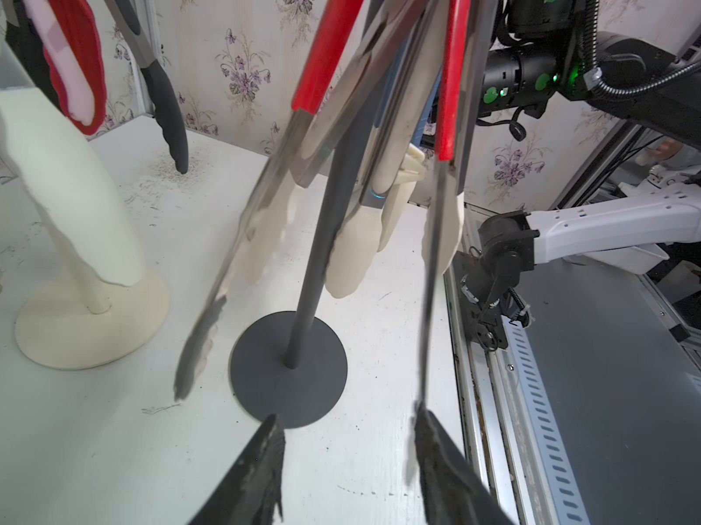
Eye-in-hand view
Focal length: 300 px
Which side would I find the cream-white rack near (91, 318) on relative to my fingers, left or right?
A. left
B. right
A
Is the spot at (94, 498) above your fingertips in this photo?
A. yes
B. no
B
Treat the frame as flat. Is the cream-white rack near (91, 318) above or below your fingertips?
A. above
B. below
A
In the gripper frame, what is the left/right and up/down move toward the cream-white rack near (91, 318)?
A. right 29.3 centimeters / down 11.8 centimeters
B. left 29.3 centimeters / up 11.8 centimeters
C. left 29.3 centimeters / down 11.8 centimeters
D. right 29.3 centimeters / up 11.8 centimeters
C
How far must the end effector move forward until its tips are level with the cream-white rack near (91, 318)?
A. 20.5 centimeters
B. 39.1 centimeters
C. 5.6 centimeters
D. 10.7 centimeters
A
